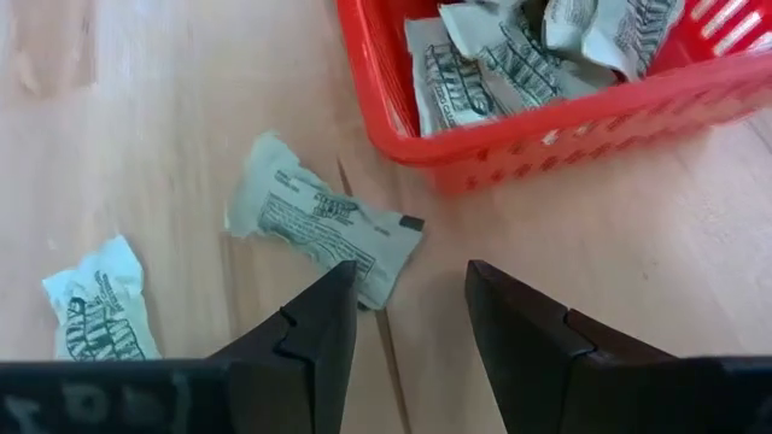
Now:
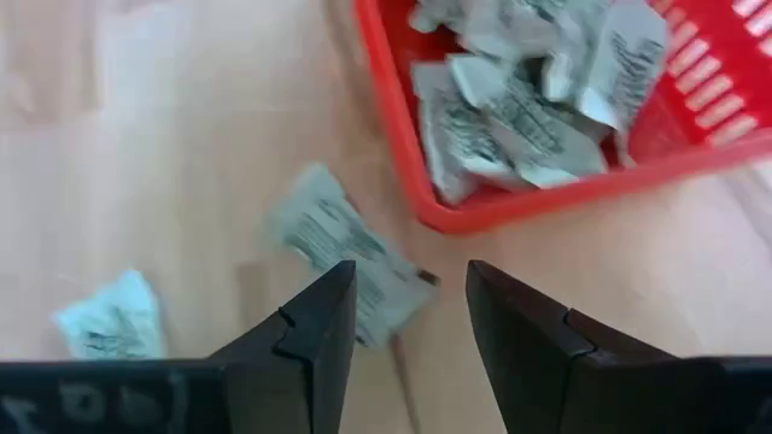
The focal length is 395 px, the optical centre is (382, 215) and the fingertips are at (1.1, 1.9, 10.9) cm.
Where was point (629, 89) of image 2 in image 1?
[641, 35]
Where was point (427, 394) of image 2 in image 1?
[416, 368]
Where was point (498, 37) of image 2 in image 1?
out of view
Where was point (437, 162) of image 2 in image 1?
[425, 117]
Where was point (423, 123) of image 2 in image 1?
[413, 78]
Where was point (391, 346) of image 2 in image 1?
[379, 317]
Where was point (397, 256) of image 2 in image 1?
[376, 210]
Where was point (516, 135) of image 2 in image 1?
[513, 87]
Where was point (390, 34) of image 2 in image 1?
out of view
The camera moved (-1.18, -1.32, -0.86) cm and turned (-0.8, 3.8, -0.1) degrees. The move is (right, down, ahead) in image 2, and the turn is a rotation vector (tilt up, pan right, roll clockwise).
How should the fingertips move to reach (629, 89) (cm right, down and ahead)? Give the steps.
Same point in image 1: (641, 35)
Lens distortion: small
With the camera's turn undone = (641, 35) rotated by (0.8, -3.8, 0.1) degrees = (607, 36)
Parallax in y = 36 - 89 = -53 px
Pixels from centre = 36 - 215 = -179 px
Depth = (focal length · move down - pixels from centre · move ahead) / parallax = (395 · (-1.32) - (-179) · (-0.86)) / (-53) = (-521.4 - 153.94) / (-53) = -675.34 / (-53) = 12.7 cm
Right of the camera = (x - centre x) · depth / focal length = (629 - 382) · 12.7 / 395 = 7.9 cm
Down from the camera = (y - centre y) · depth / focal length = (89 - 215) · 12.7 / 395 = -4.1 cm
Offset = (right, down, depth) - fingertips = (7.9, -4.1, 12.7) - (1.1, 1.9, 10.9) = (6.8, -6.0, 1.8) cm
Between the fingers? no
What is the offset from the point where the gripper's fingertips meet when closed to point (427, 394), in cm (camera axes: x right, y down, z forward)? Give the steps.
Same point in image 1: (416, 368)
Lens distortion: small
With the camera's turn undone = (416, 368) rotated by (0.8, -3.8, 0.1) degrees = (389, 361)
Parallax in x = 389 - 427 = -38 px
Pixels from centre = 389 - 382 = 7 px
Depth = (focal length · move right - pixels from centre · move ahead) / parallax = (395 · (-1.18) - 7 · (-0.86)) / (-38) = (-466.1 - (-6.02)) / (-38) = -460.08 / (-38) = 12.1 cm
Right of the camera = (x - centre x) · depth / focal length = (427 - 382) · 12.1 / 395 = 1.4 cm
Down from the camera = (y - centre y) · depth / focal length = (394 - 215) · 12.1 / 395 = 5.5 cm
Offset = (right, down, depth) - fingertips = (1.4, 5.5, 12.1) - (1.1, 1.9, 10.9) = (0.3, 3.6, 1.2) cm
Between the fingers? no
